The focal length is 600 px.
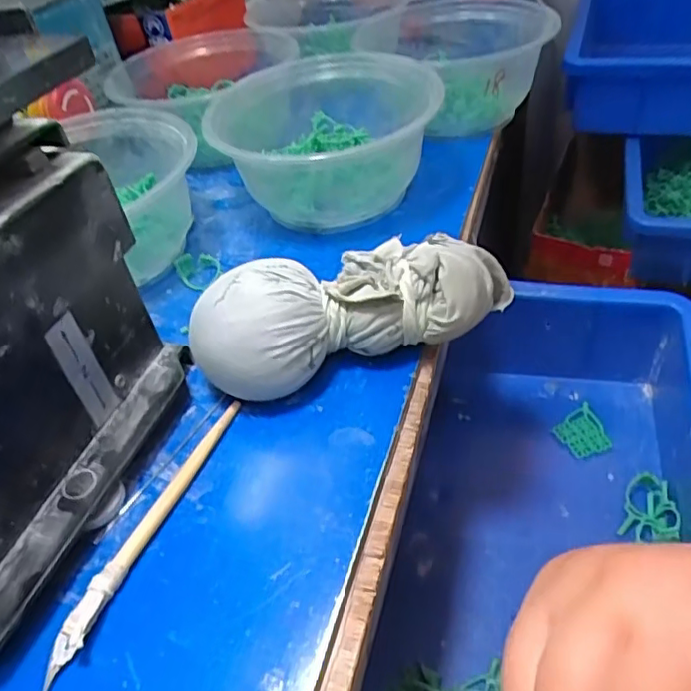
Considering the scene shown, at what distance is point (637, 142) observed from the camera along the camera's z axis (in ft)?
1.960

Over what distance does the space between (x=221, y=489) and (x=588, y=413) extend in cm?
26.1

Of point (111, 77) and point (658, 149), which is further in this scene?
point (658, 149)

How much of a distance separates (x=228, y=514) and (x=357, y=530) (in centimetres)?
5.0

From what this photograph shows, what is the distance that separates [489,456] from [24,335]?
0.920 feet

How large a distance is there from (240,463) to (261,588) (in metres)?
0.053

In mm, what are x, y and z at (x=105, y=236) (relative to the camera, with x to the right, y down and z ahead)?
(-89, -41, 224)

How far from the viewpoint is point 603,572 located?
144mm

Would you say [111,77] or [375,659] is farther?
[111,77]

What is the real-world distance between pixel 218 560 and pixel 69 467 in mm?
69

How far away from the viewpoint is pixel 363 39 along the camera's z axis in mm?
484

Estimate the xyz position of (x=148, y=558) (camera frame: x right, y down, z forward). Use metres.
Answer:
(-0.071, 0.076, 0.216)

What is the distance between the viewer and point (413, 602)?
32.3 cm

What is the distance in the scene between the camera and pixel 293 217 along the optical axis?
350 millimetres

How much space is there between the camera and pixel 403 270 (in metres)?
0.254

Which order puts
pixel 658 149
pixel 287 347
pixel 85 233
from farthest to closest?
pixel 658 149 > pixel 287 347 > pixel 85 233

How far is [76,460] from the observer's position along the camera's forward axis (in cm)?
23.3

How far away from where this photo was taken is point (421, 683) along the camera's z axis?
0.948 ft

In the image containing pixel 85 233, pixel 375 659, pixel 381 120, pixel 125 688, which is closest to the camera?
pixel 125 688

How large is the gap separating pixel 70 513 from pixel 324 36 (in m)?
0.430

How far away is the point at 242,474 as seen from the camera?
0.783 feet

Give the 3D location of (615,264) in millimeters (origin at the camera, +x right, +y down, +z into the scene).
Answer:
(278, -84, 619)

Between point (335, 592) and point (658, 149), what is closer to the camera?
point (335, 592)
